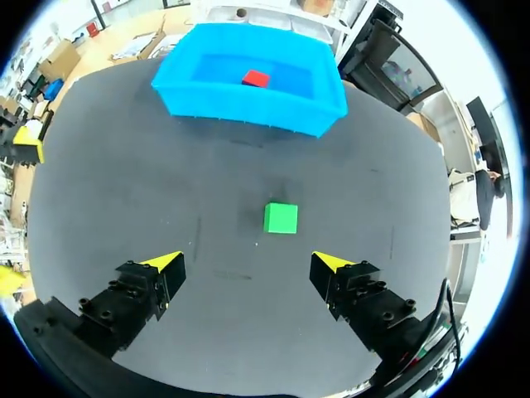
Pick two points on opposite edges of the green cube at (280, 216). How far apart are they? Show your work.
Actual span: about 3.0 cm
Edges: (279, 233), (281, 203)
Span in the image = sqrt((281 - 279)^2 + (233 - 203)^2) = 30 px
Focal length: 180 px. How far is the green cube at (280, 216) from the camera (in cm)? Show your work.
Depth = focal length * actual span / span in the image = 180 * 3.0 / 30 = 18.0 cm
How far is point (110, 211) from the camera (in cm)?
17.1
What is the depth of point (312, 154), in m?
0.218
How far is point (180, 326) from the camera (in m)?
0.158
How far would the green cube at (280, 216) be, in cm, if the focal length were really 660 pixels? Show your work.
Depth = focal length * actual span / span in the image = 660 * 3.0 / 30 = 66.0 cm
